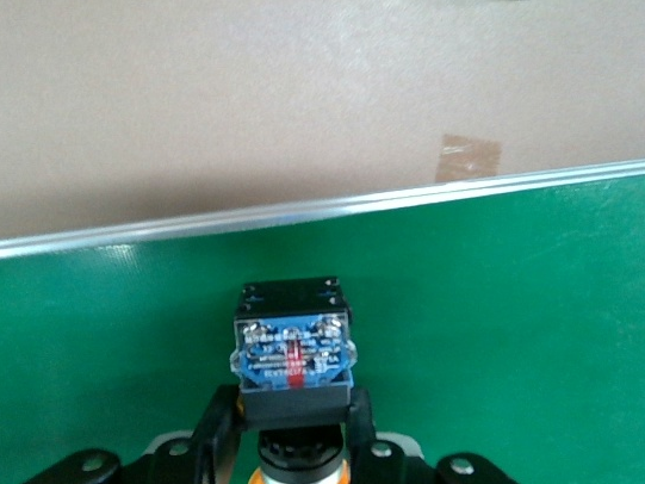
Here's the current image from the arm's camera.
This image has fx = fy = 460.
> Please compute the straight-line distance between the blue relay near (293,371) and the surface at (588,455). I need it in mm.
My estimate is 132 mm.
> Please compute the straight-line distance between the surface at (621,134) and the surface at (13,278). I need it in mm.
My estimate is 263 mm.
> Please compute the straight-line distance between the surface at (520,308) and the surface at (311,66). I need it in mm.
My estimate is 133 mm.
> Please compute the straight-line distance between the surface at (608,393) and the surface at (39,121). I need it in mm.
My estimate is 261 mm.
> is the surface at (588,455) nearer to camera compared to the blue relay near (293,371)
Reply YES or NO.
NO
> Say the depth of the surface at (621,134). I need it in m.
It's 0.220 m away.
